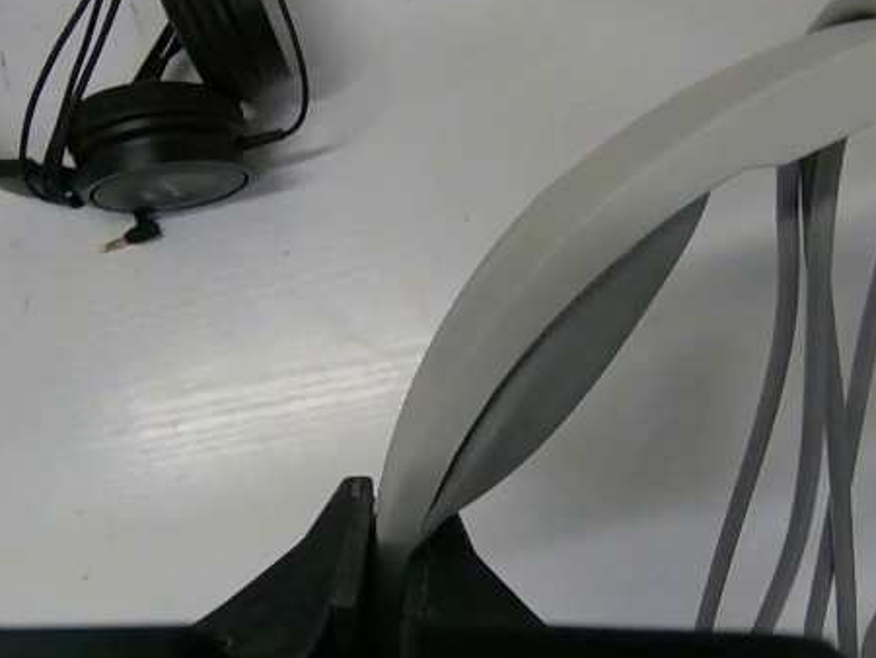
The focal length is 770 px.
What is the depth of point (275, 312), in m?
0.331
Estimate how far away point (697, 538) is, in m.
0.321
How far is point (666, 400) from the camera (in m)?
0.320
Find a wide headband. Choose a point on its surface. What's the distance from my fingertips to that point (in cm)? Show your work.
Where the fingertips would meet: at (399, 501), depth ≈ 14.9 cm
Wide headband: at (586, 215), depth ≈ 9.1 cm
Forward = object depth − fingertip depth = 9.1 − 14.9 = -5.8 cm
Right of the fingertips ≈ 2.5 cm
Down from the fingertips ≈ -4.1 cm
Distance = √(forward² + right² + down²) = √((-5.8)² + 2.5² + (-4.1)²) = 7.5 cm
